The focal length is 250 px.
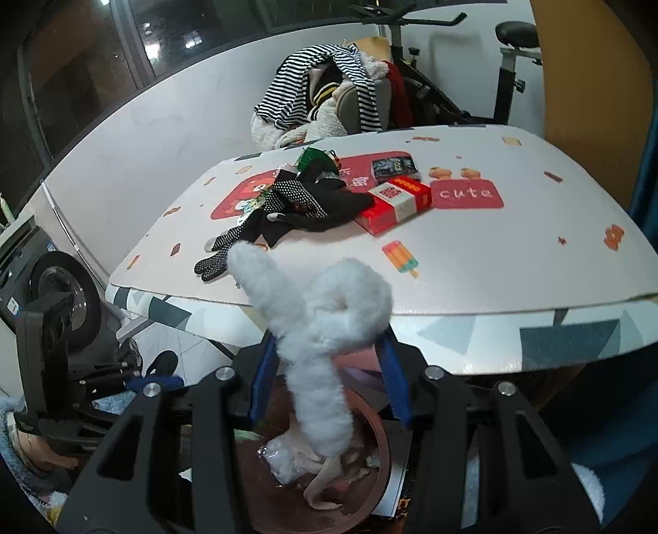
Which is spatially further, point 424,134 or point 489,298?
point 424,134

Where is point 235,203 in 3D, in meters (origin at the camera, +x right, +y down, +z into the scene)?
(-0.181, -0.117, 0.458)

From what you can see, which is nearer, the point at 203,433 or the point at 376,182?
the point at 203,433

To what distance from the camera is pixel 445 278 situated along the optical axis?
203mm

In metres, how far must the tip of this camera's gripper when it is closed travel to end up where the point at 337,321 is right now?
0.04

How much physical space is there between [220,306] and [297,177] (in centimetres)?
20.3

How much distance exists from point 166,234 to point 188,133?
804mm

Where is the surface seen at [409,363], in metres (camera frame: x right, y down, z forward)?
(0.029, 0.036, 0.084)

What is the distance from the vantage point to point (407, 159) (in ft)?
1.11

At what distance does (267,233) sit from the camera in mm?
310

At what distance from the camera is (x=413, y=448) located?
1.361 ft

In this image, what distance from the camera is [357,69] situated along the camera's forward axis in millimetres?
693

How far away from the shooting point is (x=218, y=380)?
0.234 ft

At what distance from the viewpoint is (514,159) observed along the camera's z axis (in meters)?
0.32

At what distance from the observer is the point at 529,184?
25.9 centimetres

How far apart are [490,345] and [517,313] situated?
1.48 inches

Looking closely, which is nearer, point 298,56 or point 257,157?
point 257,157

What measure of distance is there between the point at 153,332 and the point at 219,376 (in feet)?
4.23

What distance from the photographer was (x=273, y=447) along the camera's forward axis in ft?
1.18

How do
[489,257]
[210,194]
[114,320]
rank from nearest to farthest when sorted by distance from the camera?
[489,257], [210,194], [114,320]

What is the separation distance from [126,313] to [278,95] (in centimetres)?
139.7

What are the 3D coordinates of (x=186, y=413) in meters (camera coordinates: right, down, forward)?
(-0.045, 0.047, 0.060)

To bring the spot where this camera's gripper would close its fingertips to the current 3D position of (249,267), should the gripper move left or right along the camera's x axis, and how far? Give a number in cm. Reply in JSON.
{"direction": "left", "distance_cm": 3.7}

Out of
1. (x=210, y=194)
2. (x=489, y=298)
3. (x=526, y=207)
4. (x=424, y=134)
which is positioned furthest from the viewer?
(x=210, y=194)

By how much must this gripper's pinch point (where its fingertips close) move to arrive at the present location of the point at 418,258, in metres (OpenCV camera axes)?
(0.083, -0.041, 0.100)

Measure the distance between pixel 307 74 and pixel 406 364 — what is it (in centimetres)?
100.3

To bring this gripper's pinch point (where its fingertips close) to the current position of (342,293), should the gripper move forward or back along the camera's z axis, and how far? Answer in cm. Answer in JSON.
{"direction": "back", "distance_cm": 3.0}
